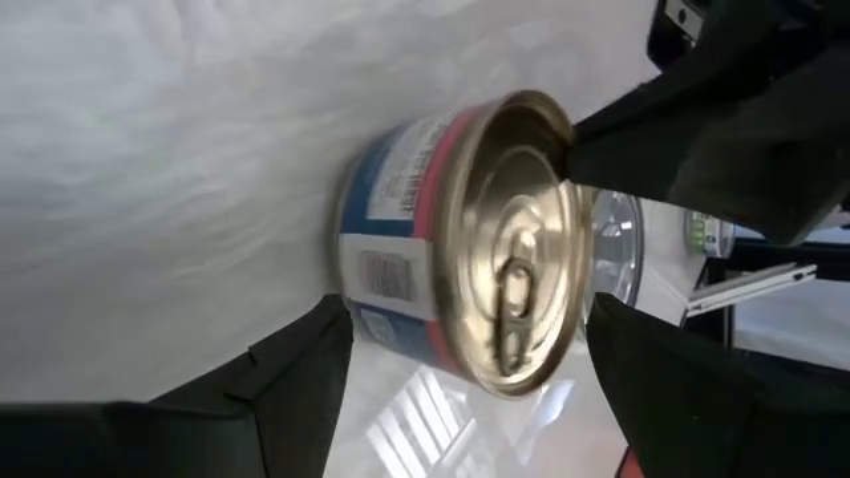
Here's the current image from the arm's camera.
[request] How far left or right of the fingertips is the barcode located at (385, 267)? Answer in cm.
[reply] left by 2.1
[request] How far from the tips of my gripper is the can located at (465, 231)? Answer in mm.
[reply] 24
